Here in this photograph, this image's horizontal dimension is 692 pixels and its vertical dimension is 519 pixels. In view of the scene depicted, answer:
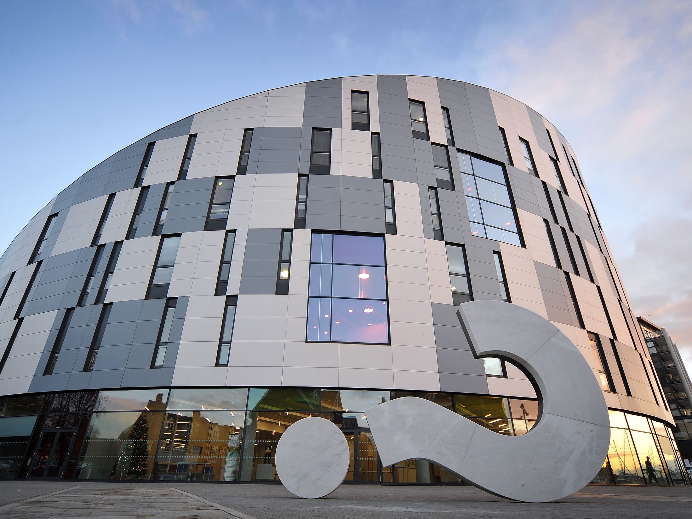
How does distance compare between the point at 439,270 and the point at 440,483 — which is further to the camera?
the point at 439,270

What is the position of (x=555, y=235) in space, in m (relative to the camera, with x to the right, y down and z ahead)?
(13.11, -1.51, 25.77)

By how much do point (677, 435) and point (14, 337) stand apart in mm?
66027

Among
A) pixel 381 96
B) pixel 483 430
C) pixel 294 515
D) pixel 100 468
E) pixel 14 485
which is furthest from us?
pixel 381 96

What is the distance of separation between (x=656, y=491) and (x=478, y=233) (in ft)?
43.8

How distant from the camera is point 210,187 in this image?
888 inches

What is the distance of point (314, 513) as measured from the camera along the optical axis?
6.26 meters

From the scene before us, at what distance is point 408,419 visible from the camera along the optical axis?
9.27 meters

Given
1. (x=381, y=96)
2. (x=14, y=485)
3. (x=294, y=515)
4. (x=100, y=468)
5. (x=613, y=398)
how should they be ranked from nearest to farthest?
(x=294, y=515) → (x=14, y=485) → (x=100, y=468) → (x=613, y=398) → (x=381, y=96)

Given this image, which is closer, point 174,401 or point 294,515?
point 294,515

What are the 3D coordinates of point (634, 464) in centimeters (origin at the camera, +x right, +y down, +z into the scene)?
(1522, 1081, 2162)

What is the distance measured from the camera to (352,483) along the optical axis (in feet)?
55.0

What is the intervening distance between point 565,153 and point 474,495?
2976cm

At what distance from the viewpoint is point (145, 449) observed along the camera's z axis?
1703cm

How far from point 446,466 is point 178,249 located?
17.0 metres

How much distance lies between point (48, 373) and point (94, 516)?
18405 millimetres

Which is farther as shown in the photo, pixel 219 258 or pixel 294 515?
pixel 219 258

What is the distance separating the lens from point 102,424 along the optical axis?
17761mm

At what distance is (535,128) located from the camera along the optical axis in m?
30.7

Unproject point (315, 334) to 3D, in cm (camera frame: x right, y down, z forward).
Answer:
(-142, 347, 1865)

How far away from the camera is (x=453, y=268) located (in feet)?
70.1

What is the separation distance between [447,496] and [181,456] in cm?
1151

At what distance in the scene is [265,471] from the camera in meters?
16.6
